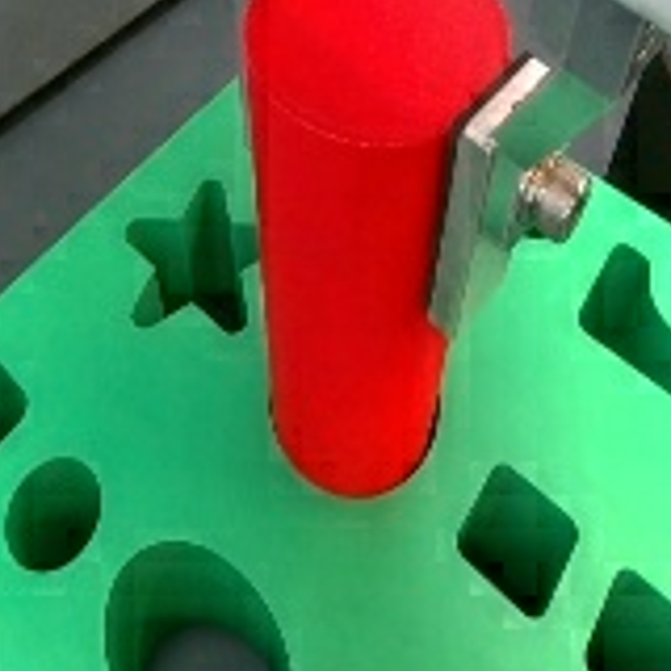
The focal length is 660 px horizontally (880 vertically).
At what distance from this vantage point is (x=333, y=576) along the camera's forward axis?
0.177m

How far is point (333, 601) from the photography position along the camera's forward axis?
0.174m

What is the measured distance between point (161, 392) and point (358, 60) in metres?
0.114

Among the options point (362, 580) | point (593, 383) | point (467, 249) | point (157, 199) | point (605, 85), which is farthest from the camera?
point (157, 199)

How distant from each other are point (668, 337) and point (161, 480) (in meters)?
0.168

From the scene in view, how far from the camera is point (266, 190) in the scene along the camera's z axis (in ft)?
0.429

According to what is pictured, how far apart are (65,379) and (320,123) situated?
129 mm

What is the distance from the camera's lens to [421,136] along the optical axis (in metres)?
0.111

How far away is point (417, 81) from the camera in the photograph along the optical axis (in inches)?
4.59

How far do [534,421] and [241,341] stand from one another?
0.094 metres

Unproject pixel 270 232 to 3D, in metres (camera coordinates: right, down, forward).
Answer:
(-0.014, -0.016, 0.137)

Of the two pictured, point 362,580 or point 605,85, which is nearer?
point 605,85

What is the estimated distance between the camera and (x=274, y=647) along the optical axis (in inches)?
7.42

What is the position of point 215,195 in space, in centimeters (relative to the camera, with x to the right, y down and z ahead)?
(-4.6, -4.0, 25.0)

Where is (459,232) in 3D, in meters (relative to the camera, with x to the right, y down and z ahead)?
(0.023, -0.014, 0.121)

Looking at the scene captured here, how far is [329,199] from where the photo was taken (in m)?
0.118

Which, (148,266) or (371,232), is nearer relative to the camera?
(371,232)

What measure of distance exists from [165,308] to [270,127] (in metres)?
0.156

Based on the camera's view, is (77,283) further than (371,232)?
Yes

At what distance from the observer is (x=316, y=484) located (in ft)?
0.618

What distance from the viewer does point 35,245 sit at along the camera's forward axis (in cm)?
29.6

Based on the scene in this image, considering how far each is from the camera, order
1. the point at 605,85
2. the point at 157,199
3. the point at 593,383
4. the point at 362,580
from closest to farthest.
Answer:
the point at 605,85 < the point at 362,580 < the point at 593,383 < the point at 157,199
